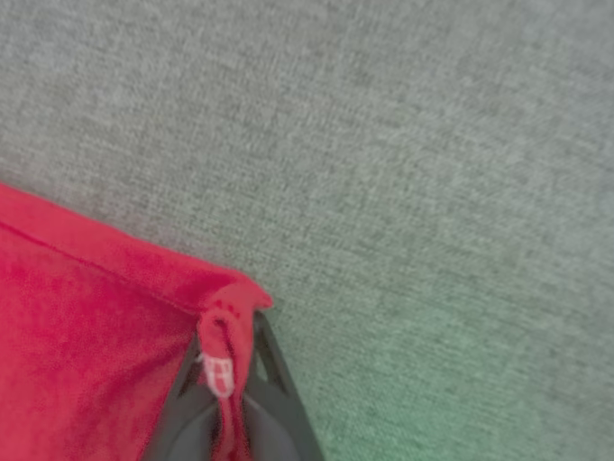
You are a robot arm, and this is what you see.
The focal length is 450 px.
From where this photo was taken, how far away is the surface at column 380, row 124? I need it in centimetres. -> Approximately 10.0 centimetres.
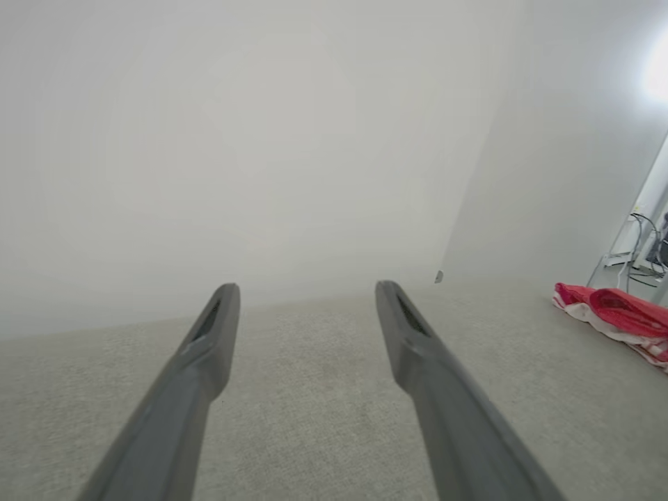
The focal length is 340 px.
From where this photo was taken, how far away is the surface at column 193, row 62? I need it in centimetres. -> Approximately 35.7 centimetres.
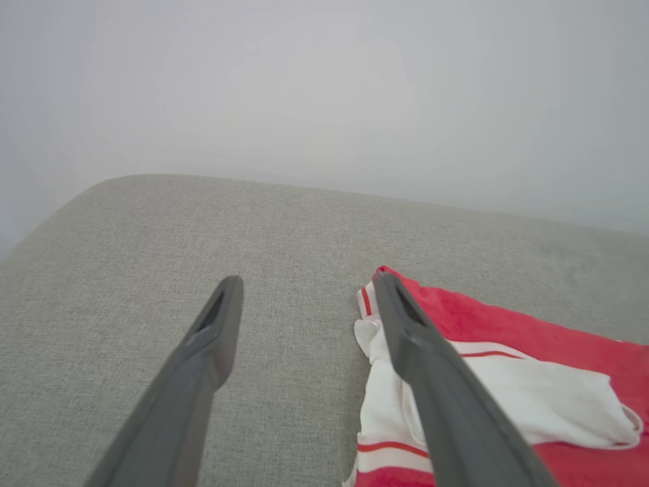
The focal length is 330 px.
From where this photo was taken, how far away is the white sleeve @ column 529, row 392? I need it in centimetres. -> Approximately 18.7 centimetres.
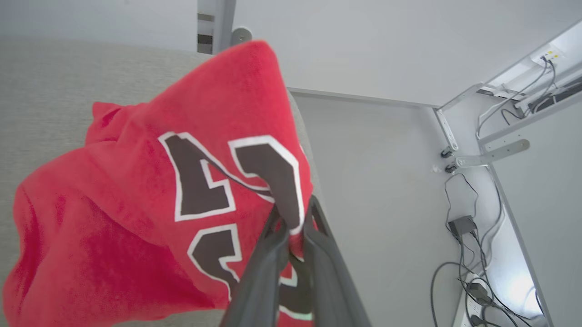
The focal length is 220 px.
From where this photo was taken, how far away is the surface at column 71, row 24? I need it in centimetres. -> Approximately 34.0 centimetres.
